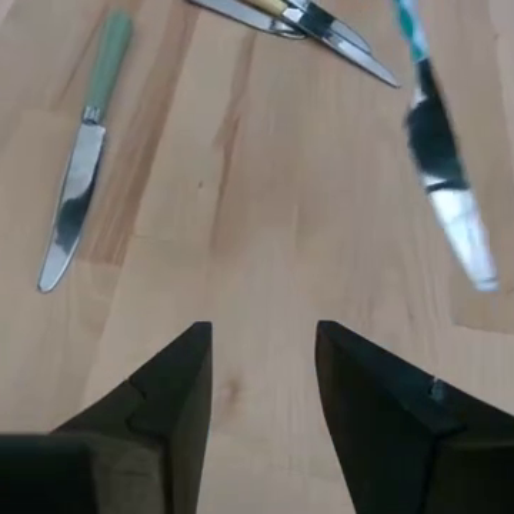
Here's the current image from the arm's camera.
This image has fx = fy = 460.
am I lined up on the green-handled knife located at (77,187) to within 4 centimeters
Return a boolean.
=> false
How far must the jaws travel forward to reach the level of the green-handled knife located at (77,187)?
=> 17.7 centimeters
